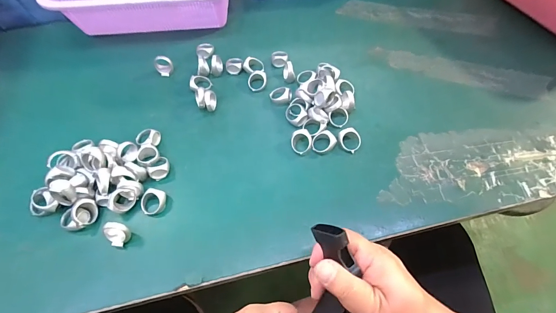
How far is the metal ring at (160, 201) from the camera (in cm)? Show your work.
Edges: (152, 188), (152, 215)
True size ≈ 2.9 cm
Size in pixels = 215 − 188 = 27 px
Focal length ≈ 300 px
Distance from the camera = focal length × true size ÷ size in pixels = 300 × 2.9 ÷ 27 = 32.2 cm
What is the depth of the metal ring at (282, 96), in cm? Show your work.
Edges: (269, 95), (292, 95)
True size ≈ 2.9 cm
Size in pixels = 292 − 269 = 23 px
Distance from the camera = focal length × true size ÷ size in pixels = 300 × 2.9 ÷ 23 = 37.8 cm
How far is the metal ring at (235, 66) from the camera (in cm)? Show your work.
Edges: (225, 66), (242, 66)
True size ≈ 2.3 cm
Size in pixels = 242 − 225 = 17 px
Distance from the camera = focal length × true size ÷ size in pixels = 300 × 2.3 ÷ 17 = 40.6 cm
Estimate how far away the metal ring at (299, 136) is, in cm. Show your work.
Edges: (301, 128), (301, 154)
True size ≈ 3.0 cm
Size in pixels = 154 − 128 = 26 px
Distance from the camera = focal length × true size ÷ size in pixels = 300 × 3.0 ÷ 26 = 34.6 cm
